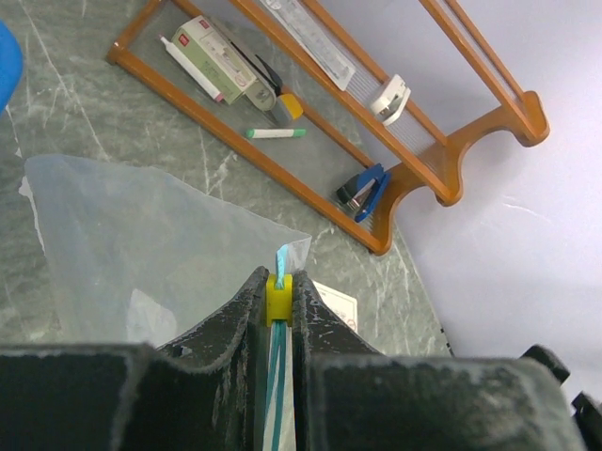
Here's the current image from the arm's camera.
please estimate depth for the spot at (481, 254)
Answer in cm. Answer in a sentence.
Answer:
The spot at (481, 254) lies at roughly 74.6 cm from the camera.
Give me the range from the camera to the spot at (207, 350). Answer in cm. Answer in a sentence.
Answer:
From the lens, the spot at (207, 350) is about 7.5 cm away.
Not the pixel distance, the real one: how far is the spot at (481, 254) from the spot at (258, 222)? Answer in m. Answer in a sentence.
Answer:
The distance of the spot at (481, 254) from the spot at (258, 222) is about 0.439 m.
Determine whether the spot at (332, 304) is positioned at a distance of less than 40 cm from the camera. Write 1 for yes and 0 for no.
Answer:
0
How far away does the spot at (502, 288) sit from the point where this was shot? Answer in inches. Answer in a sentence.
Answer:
The spot at (502, 288) appears at a camera distance of 28.7 in.
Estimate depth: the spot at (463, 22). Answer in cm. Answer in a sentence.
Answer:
Measured from the camera, the spot at (463, 22) is 53.4 cm away.
